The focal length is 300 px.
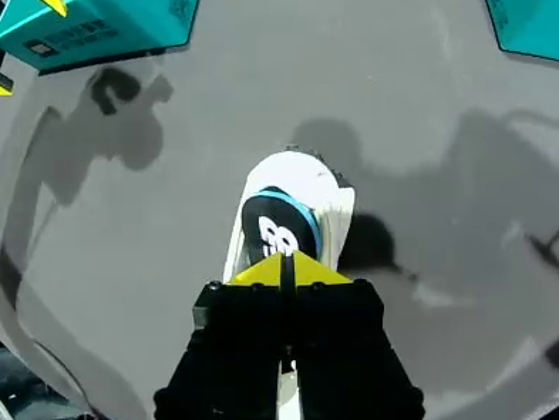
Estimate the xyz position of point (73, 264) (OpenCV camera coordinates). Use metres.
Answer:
(-0.299, 0.097, 0.367)

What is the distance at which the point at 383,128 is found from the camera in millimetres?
283

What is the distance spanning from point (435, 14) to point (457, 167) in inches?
7.27

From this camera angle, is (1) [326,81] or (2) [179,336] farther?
(2) [179,336]

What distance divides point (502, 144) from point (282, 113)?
246 millimetres

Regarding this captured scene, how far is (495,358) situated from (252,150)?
373 mm

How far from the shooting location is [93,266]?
358 millimetres

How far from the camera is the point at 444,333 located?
26.9cm

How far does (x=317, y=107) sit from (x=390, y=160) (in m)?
0.093

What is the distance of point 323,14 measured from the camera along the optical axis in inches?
11.62

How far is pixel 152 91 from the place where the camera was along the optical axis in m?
0.342

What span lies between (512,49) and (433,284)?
11.09 inches

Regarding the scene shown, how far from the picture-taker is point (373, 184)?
286 millimetres

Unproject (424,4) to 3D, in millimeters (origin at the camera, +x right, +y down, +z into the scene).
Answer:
(176, -235, 268)

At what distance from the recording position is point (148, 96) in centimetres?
34.3

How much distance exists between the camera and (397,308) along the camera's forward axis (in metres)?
0.280

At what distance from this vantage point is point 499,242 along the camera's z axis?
256mm

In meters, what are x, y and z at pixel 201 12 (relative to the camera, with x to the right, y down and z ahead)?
(-0.109, -0.258, 0.330)

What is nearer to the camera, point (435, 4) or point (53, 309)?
point (435, 4)

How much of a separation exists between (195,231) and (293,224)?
6.45 inches

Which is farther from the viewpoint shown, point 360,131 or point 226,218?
point 226,218
